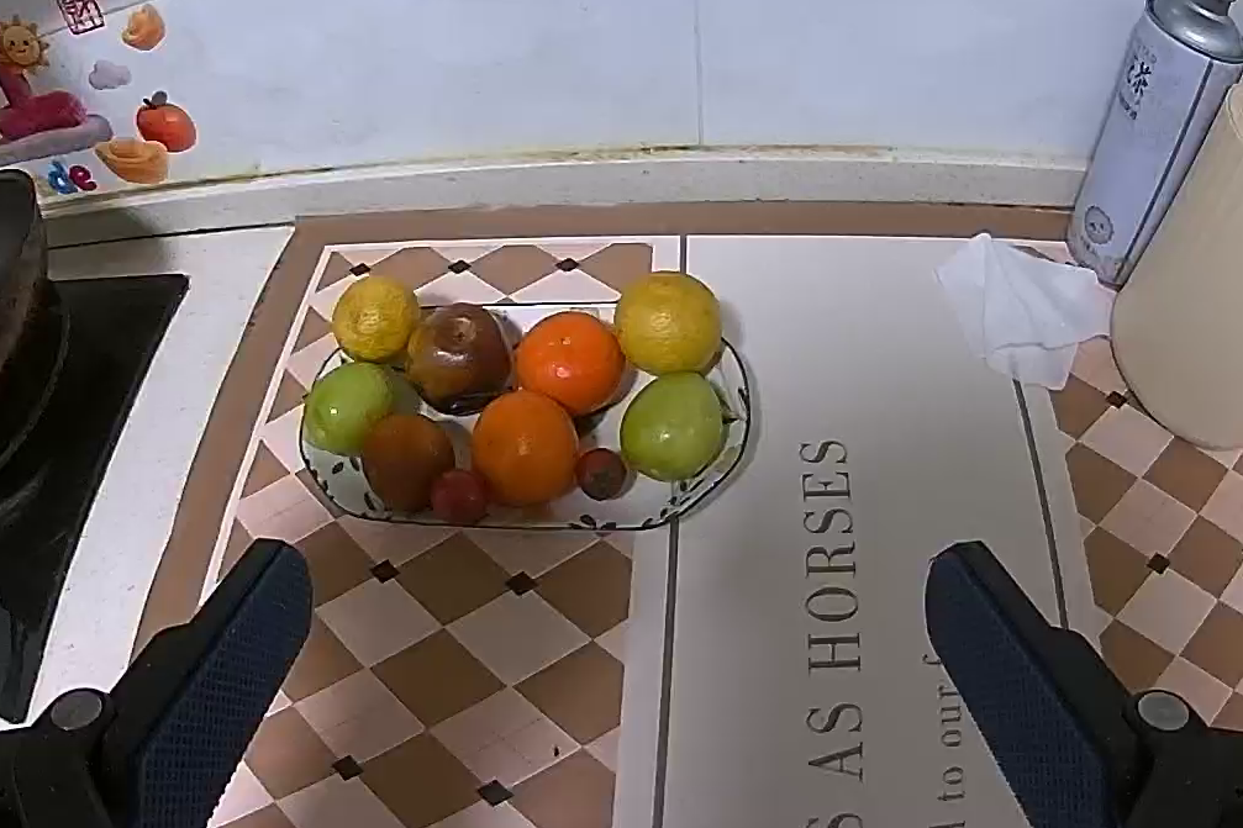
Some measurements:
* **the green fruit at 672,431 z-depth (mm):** 396
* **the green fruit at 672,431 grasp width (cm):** 5.9
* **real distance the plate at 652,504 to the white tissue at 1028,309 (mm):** 291
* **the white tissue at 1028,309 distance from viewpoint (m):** 0.470
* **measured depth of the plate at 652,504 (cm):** 41.1
